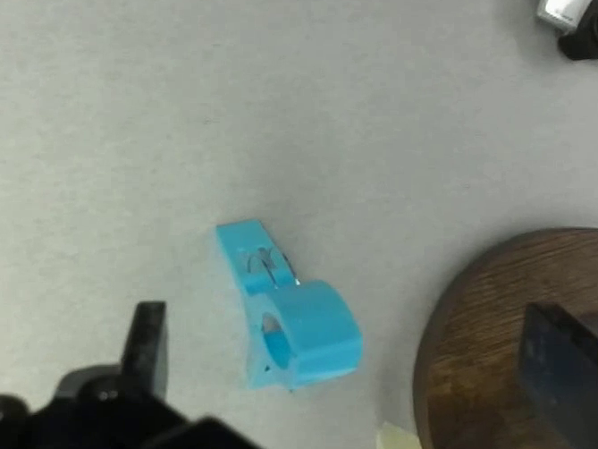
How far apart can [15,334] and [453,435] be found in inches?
8.35

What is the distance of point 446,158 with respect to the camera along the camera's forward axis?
344 mm

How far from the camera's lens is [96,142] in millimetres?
294

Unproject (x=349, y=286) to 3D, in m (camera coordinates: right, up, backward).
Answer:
(0.024, -0.031, -0.331)

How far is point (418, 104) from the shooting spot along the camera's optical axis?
340 millimetres

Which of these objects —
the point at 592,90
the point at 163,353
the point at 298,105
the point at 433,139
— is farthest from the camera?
the point at 592,90

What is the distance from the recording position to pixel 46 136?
0.942ft

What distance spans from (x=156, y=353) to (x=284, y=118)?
207 mm

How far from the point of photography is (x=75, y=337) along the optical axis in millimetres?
293

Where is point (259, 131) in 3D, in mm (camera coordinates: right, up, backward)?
(-19, 45, -316)

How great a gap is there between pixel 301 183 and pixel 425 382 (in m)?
0.113

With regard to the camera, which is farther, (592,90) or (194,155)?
(592,90)

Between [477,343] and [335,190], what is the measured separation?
0.101 meters

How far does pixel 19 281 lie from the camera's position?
285 millimetres

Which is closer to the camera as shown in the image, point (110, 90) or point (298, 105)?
point (110, 90)

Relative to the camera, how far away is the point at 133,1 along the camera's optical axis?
297 mm

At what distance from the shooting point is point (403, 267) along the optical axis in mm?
339
